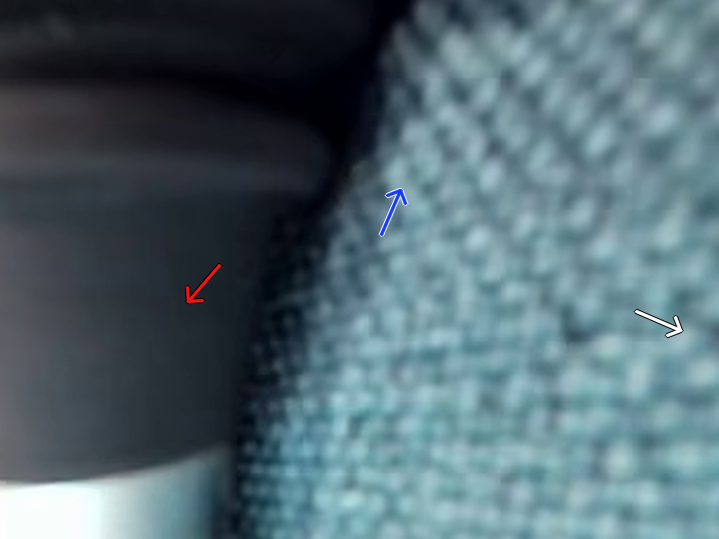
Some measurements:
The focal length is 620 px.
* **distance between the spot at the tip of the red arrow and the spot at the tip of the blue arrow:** 2.9 centimetres
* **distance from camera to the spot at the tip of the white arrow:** 7.3 centimetres
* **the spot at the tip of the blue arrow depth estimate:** 7.6 centimetres
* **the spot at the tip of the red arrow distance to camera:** 6.2 centimetres
